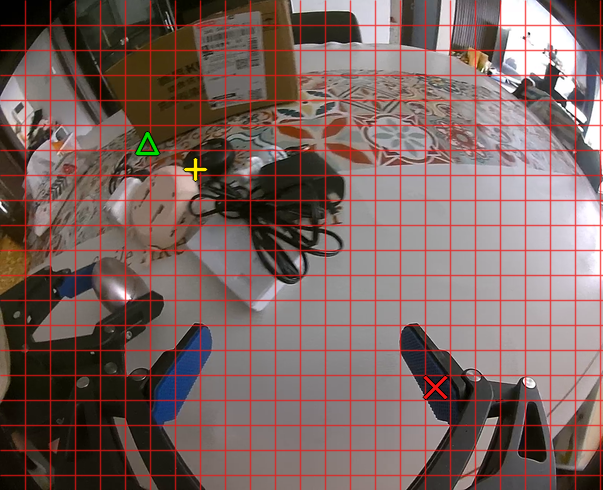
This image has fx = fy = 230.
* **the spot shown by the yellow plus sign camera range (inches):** 7.3
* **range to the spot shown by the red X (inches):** 2.7
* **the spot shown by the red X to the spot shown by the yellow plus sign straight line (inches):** 9.1
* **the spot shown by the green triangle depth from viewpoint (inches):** 9.5
